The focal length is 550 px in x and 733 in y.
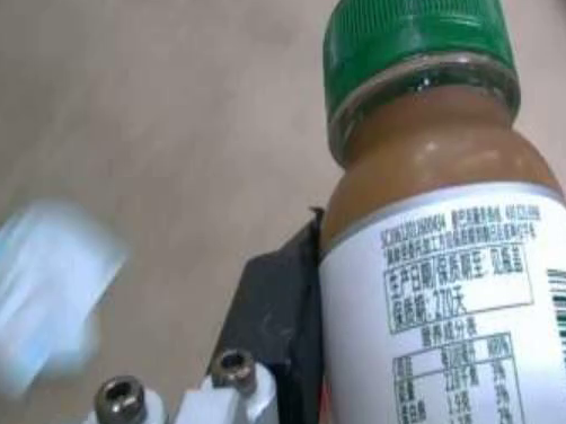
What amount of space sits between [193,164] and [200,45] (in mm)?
143

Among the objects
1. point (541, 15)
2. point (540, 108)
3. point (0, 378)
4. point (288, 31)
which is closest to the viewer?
point (0, 378)

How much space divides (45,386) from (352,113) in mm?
412

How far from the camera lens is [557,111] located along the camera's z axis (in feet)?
4.580

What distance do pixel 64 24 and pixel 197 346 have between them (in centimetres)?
30.3

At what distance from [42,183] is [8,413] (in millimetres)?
168

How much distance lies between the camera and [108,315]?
514 mm

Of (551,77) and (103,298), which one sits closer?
(103,298)

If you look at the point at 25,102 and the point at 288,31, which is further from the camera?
the point at 288,31

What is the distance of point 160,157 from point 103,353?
0.192 m

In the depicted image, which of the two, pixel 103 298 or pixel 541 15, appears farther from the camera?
pixel 541 15

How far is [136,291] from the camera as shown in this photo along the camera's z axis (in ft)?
1.764

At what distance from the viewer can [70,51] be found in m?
0.633

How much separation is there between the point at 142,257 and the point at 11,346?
14.7 cm

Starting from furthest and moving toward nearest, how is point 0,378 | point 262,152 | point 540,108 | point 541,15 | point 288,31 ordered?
point 541,15 → point 540,108 → point 288,31 → point 262,152 → point 0,378

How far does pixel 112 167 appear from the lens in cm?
59.1

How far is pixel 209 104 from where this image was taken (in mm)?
706

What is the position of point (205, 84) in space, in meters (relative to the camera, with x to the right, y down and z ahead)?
(-0.090, -0.117, 0.717)

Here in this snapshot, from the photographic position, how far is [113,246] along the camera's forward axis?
549 mm

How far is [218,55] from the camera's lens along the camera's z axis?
0.744 metres

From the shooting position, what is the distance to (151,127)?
2.111 feet

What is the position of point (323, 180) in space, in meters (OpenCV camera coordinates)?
(0.056, -0.031, 0.742)

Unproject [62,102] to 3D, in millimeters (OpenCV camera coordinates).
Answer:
(-212, -80, 600)
